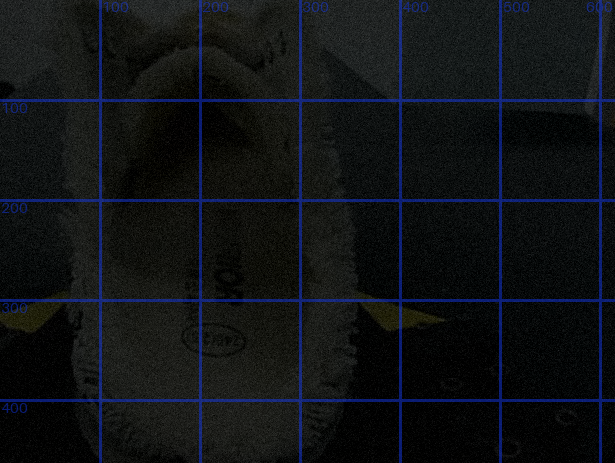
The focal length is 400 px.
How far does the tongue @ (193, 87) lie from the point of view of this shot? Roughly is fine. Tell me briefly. It's roughly 0.12 metres from the lens.
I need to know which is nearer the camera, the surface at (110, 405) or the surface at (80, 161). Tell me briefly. The surface at (110, 405), by the look of it.
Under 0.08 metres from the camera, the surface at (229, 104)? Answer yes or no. no
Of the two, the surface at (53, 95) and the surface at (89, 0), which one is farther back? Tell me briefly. It's the surface at (53, 95).
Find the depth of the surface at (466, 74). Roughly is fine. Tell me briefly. It's roughly 0.33 metres from the lens.
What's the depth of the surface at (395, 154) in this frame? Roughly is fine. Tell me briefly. About 0.26 metres from the camera.
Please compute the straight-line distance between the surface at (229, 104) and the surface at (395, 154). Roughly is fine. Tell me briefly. They're about 0.15 metres apart.
